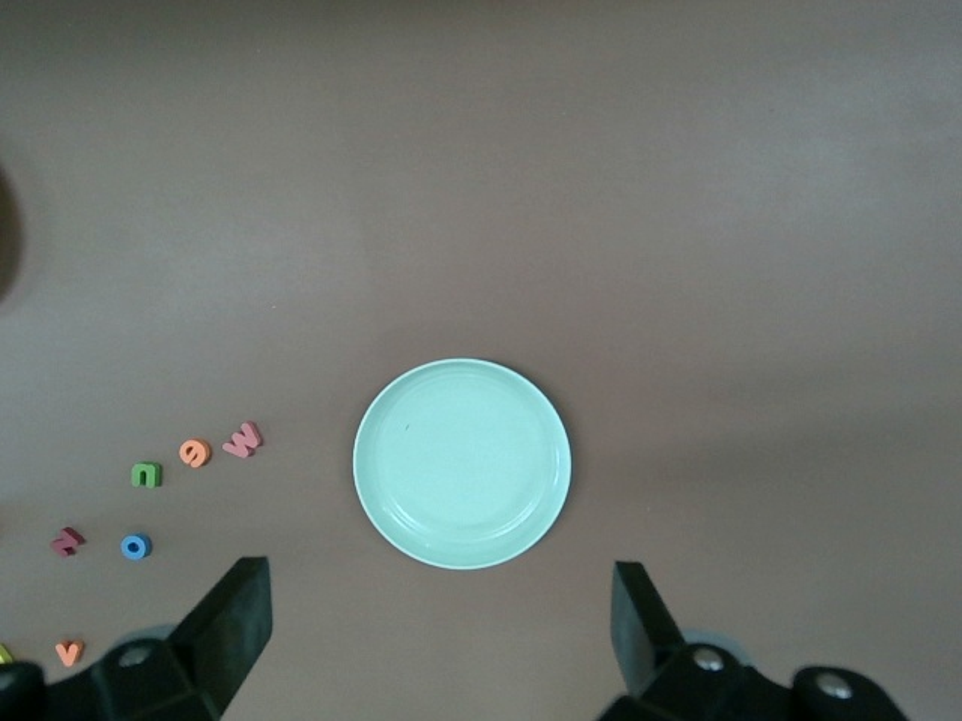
Prompt: i need the depth for the blue plate at x=462, y=451
A rough figure will do.
Response: about 55cm

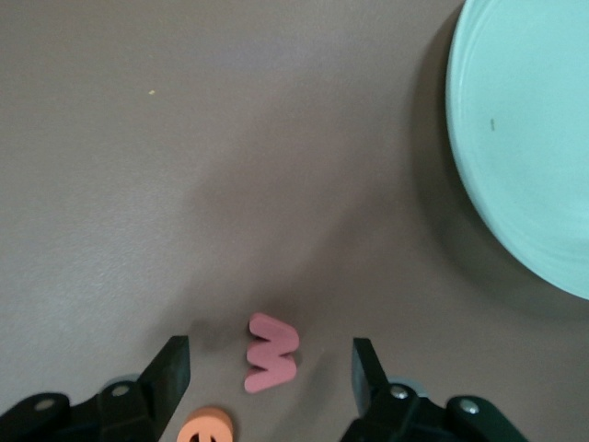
Prompt: i need the depth for the blue plate at x=518, y=85
A rough figure will do.
Response: about 18cm

